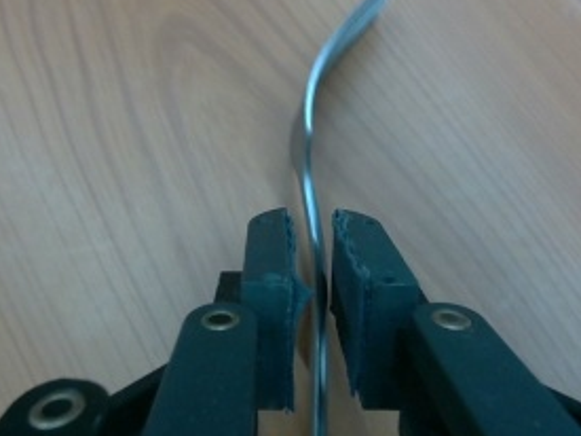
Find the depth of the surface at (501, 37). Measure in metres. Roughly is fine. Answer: 0.14 m
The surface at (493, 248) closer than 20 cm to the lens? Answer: yes
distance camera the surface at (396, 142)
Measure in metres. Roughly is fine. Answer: 0.13 m
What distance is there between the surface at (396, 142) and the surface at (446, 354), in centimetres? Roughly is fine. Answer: 8 cm
